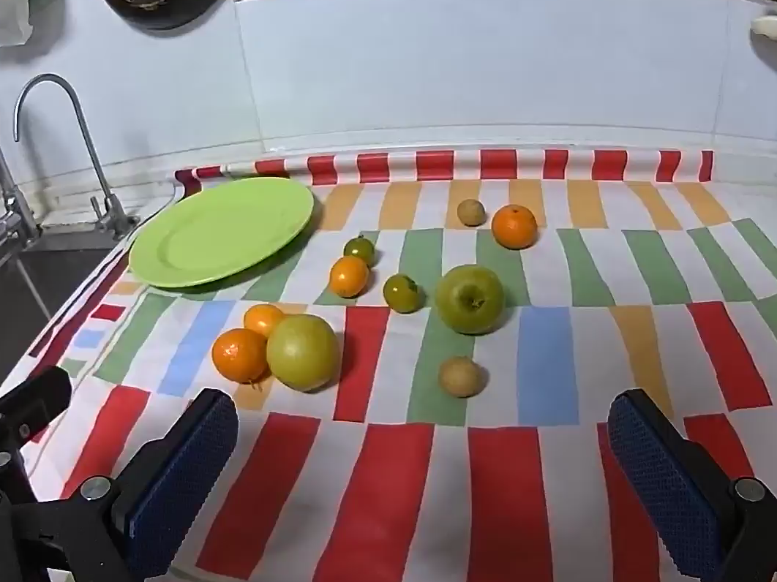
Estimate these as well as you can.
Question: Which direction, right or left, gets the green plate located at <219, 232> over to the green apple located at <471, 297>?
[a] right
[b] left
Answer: a

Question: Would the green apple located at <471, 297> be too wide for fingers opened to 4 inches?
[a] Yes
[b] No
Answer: b

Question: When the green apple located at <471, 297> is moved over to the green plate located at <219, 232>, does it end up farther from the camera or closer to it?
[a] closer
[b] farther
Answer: b

